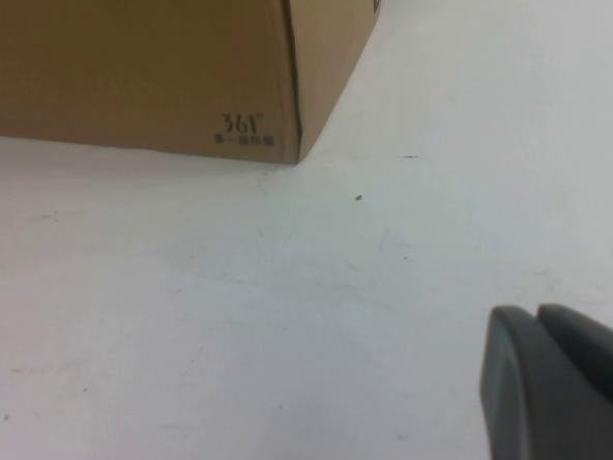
1. Compute the depth of the spot at [525, 81] in camera coordinates. (Unit: centimeters)
44.4
2. how far away is the spot at [21, 227] from the spot at [553, 363]
(Unit: centimeters)
31.9
3. What's the range from the camera to the spot at [449, 82] (centimeters)?
44.6
4. Which has the larger distance to the camera, the spot at [235, 259] or the spot at [553, 363]?
spot at [235, 259]
5. Between the spot at [235, 259] and the spot at [261, 332], what's the distance (centimeters)?
5.0
6. What distance separates the spot at [272, 10] from the camera (centimeters)?
32.7
7. Is the spot at [21, 227] nearer the camera than the spot at [261, 332] is? Yes or no?
no
